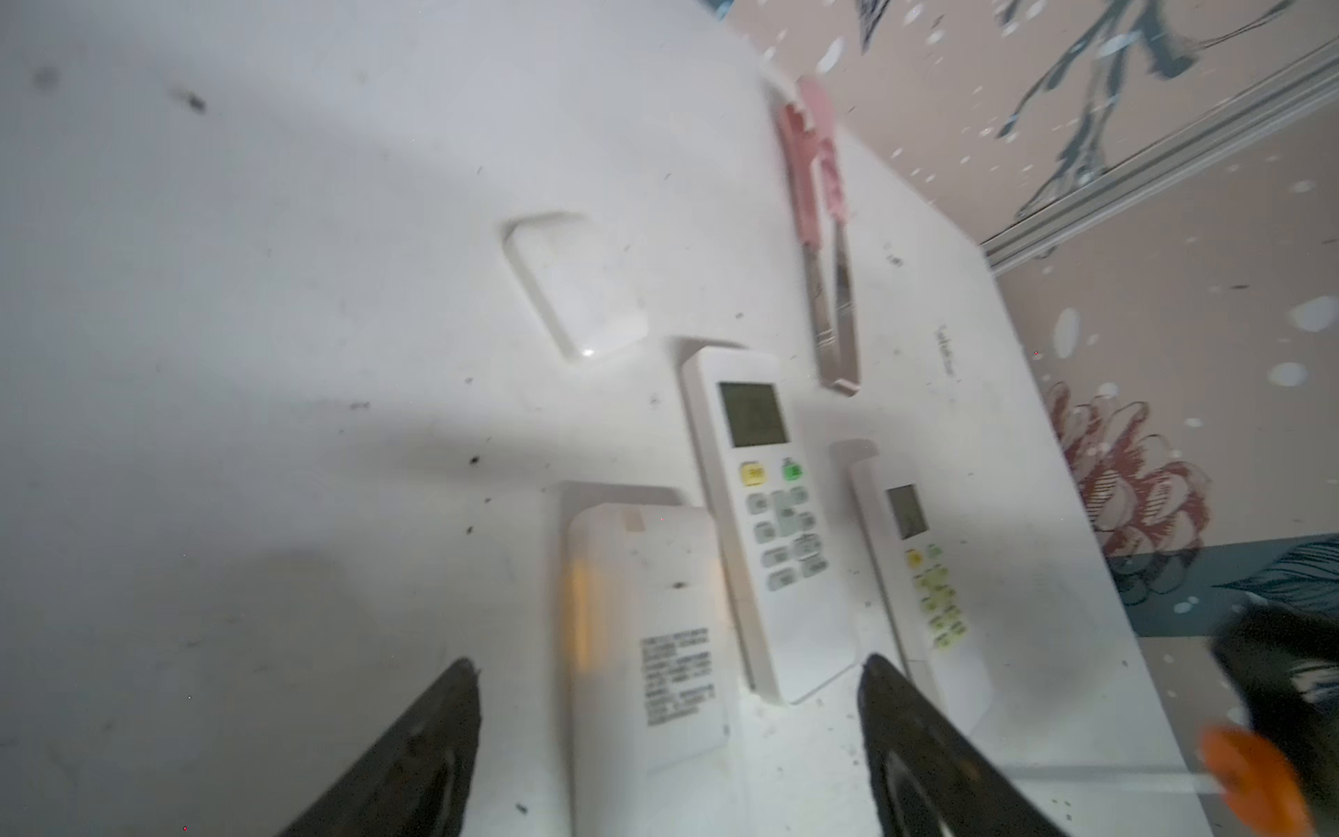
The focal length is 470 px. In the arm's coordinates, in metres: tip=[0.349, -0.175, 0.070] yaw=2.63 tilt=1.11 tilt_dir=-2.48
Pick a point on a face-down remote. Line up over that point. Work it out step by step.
Face-down remote: pixel (646, 615)
Going straight down, the gripper lands at: (545, 685)
Gap right in the image ≈ 0.022 m
Gap up in the image ≈ 0.017 m
Image right, in the arm's axes = (cos(yaw), sin(yaw)) = (cos(2.63), sin(2.63)) = (-0.872, 0.490)
Image up, in the arm's axes = (-sin(yaw), cos(yaw)) = (-0.490, -0.872)
Move = gap right · image right + gap up · image up = 0.022 · (-0.872, 0.490) + 0.017 · (-0.490, -0.872) = (-0.028, -0.004) m
New position = tip + move = (0.349, -0.175) + (-0.028, -0.004) = (0.321, -0.179) m
Distance to move = √((-0.028)² + (-0.004)²) = 0.028 m
Lined up to begin with (within 0.02 m)? 0.028 ≥ 0.02, so no
